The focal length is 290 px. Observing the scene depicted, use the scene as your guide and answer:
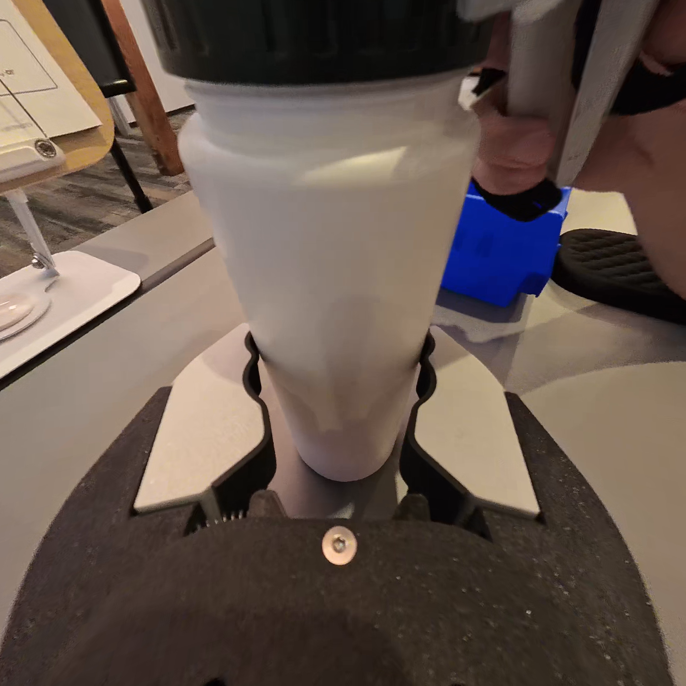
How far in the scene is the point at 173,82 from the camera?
391.5 cm

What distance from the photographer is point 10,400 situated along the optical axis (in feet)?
0.770

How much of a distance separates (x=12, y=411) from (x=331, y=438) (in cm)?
27.4

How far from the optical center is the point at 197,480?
2.46 inches

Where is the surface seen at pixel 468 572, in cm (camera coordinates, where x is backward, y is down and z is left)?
(-4.7, 3.7, -2.0)

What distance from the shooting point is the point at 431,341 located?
4.47 inches

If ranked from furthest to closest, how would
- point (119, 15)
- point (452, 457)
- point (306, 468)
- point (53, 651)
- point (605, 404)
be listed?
point (119, 15) > point (605, 404) > point (306, 468) > point (452, 457) > point (53, 651)

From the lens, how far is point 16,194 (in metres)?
0.242

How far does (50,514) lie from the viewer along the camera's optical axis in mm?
179

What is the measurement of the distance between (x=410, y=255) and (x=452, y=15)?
3.7 cm

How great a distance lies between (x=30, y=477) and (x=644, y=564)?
0.378 m

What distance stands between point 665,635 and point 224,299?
381mm

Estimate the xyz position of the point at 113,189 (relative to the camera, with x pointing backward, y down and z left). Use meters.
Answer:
(-2.437, -1.299, 1.944)

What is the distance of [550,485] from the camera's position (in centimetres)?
6.4

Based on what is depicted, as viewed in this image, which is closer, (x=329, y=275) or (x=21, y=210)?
(x=329, y=275)

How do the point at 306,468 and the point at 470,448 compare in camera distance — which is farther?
the point at 306,468

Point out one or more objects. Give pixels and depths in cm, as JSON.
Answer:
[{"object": "black screw lid", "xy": [319, 37], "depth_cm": 4.0}, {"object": "white bottle", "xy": [334, 241], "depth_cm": 6.0}, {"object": "black mat", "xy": [612, 267], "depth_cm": 29.5}]

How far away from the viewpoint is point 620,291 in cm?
27.7
